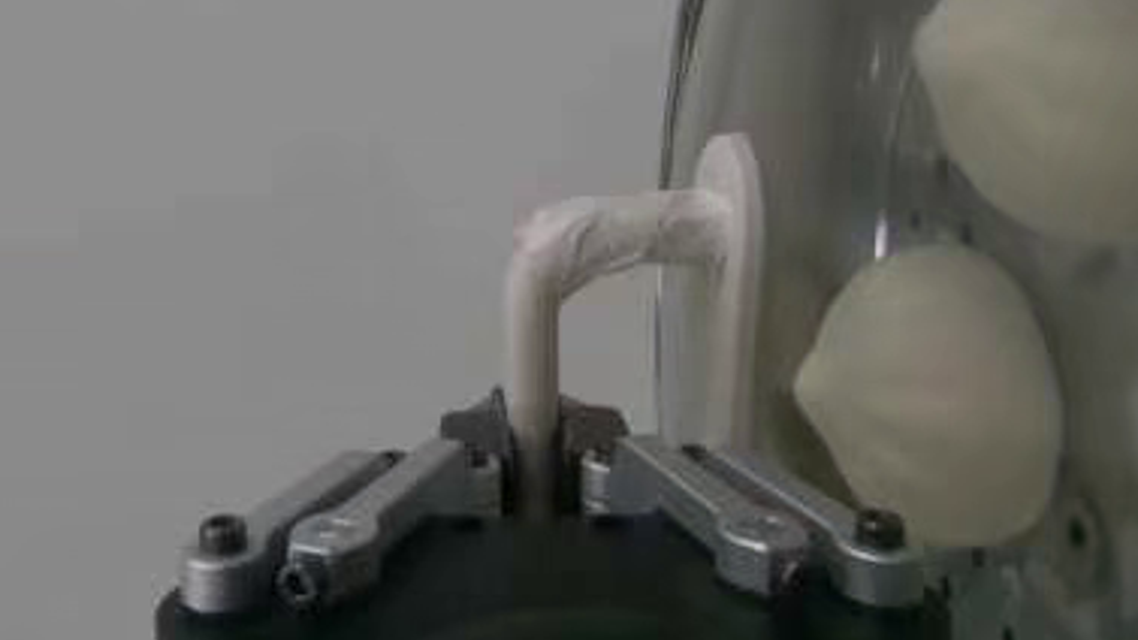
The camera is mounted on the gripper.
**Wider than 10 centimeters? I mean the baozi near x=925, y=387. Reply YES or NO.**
NO

